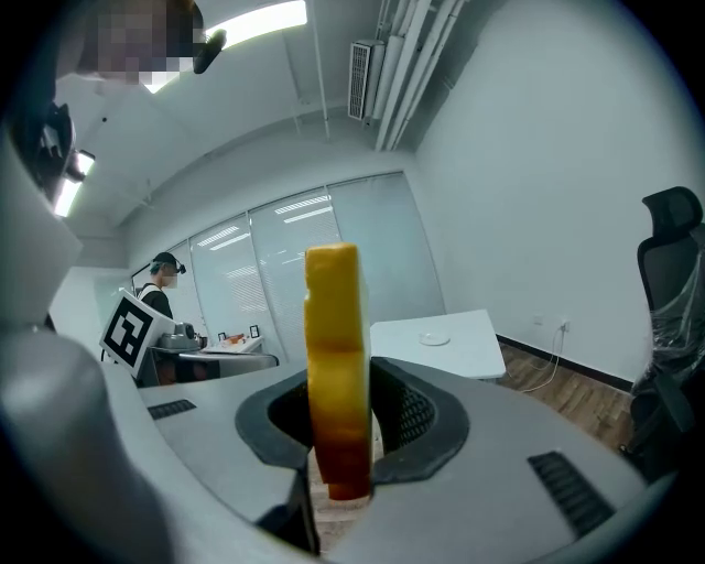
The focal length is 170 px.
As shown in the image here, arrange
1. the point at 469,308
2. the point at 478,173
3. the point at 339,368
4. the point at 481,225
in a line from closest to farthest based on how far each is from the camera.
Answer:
the point at 339,368 < the point at 478,173 < the point at 481,225 < the point at 469,308

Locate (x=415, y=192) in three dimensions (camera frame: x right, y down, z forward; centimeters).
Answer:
(82.9, -116.5, 200.1)

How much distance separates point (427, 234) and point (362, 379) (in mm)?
2247

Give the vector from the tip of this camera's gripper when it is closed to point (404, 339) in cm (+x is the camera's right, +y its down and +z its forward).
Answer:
(28.4, 27.5, 74.6)

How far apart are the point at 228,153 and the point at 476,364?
3.598 meters

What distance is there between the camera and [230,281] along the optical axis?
1924 millimetres

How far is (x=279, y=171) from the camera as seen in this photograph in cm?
192.9

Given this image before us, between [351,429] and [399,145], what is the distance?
2858mm

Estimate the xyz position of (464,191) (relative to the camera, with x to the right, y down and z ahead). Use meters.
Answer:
(1.133, -0.906, 1.406)

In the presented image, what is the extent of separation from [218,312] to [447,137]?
351.7 cm

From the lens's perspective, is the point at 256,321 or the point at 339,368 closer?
the point at 339,368

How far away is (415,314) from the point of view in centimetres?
201.6

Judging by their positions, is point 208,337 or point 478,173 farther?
point 208,337

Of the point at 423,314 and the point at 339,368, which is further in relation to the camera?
the point at 423,314

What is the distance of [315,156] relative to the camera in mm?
1947

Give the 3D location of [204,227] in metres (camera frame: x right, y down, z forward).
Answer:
(-2.182, -0.759, 1.891)

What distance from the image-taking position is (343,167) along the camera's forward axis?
1.967m

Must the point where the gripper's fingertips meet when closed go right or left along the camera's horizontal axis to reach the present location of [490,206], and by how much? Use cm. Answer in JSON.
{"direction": "right", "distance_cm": 122.9}

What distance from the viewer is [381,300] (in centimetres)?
200.2

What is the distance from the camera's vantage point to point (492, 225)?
47.66 inches

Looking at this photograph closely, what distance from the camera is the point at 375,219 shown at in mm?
1997

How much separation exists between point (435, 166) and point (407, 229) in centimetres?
86.8

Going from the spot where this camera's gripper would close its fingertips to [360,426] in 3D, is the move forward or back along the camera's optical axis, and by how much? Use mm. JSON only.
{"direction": "back", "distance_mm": 41}

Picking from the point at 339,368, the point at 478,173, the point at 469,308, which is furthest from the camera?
the point at 469,308

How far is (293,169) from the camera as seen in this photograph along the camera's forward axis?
193.8 centimetres

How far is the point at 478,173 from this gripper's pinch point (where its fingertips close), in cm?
185.5

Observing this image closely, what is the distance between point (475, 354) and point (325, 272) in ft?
2.353
